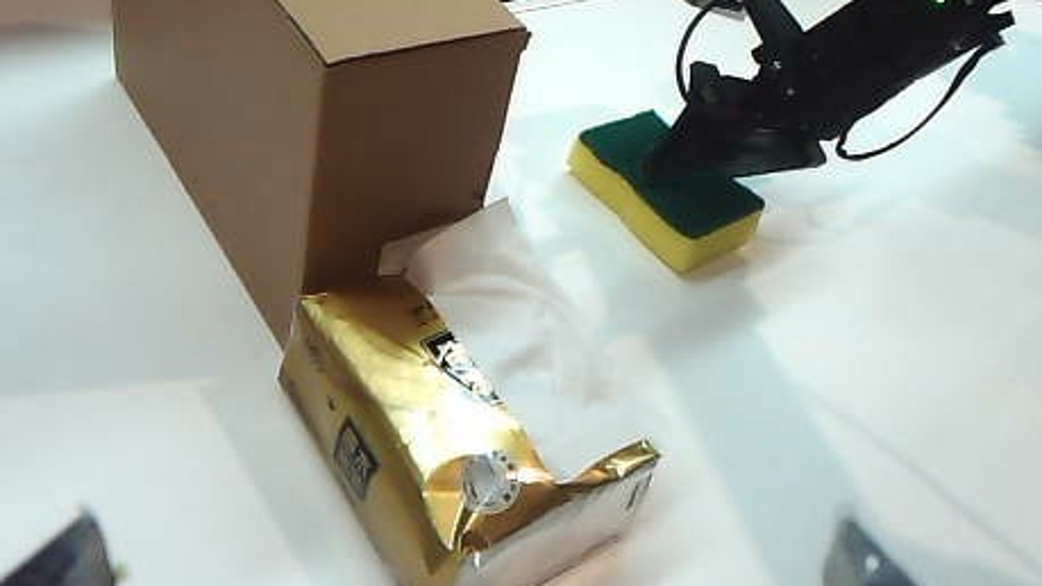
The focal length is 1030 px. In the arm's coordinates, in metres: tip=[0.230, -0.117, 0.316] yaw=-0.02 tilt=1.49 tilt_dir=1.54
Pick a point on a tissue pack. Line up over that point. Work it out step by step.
Tissue pack: pixel (457, 498)
Where the gripper would land: below the image
Gap right in the image ~ 0.012 m
Gap up in the image ~ 0.184 m
Image right, in the arm's axes = (cos(yaw), sin(yaw)) = (cos(-0.02), sin(-0.02)) = (1.000, -0.020)
Image up, in the arm's axes = (-sin(yaw), cos(yaw)) = (0.020, 1.000)
Move = gap right * image right + gap up * image up = 0.012 * (1.000, -0.020) + 0.184 * (0.020, 1.000) = (0.016, 0.184) m
Goal = tip + move = (0.230, -0.117) + (0.016, 0.184) = (0.246, 0.067) m
Length of the move = sqrt(0.016**2 + 0.184**2) = 0.185 m
Lined up before moving (within 0.02 m)? 0.185 >= 0.02, so no
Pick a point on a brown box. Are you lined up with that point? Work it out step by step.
Brown box: pixel (314, 62)
Where the gripper would land: below the image
Gap right in the image ~ -0.065 m
Gap up in the image ~ 0.270 m
Image right, in the arm's axes = (cos(yaw), sin(yaw)) = (cos(-0.02), sin(-0.02)) = (1.000, -0.020)
Image up, in the arm's axes = (-sin(yaw), cos(yaw)) = (0.020, 1.000)
Move = gap right * image right + gap up * image up = -0.065 * (1.000, -0.020) + 0.270 * (0.020, 1.000) = (-0.060, 0.271) m
Goal = tip + move = (0.230, -0.117) + (-0.060, 0.271) = (0.170, 0.154) m
Length of the move = sqrt((-0.060)**2 + 0.271**2) = 0.278 m
Lined up (within 0.02 m)? 0.278 >= 0.02, so no
